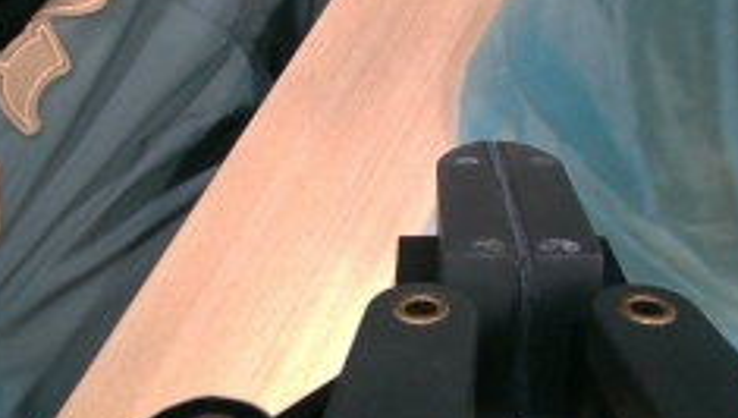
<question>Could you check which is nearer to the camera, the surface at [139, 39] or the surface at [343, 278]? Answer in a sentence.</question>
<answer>Measured from the camera, the closer of the surface at [139, 39] and the surface at [343, 278] is the surface at [343, 278].</answer>
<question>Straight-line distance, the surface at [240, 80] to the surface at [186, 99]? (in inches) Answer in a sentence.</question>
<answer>In the real scene, the surface at [240, 80] and the surface at [186, 99] are separated by 1.2 inches, point to point.</answer>
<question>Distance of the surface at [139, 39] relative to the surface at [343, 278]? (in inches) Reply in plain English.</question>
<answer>Straight-line distance, the surface at [343, 278] to the surface at [139, 39]: 6.6 inches.</answer>
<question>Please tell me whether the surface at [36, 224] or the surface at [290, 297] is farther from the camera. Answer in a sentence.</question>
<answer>Between the surface at [36, 224] and the surface at [290, 297], the more distant from the lens is the surface at [36, 224].</answer>
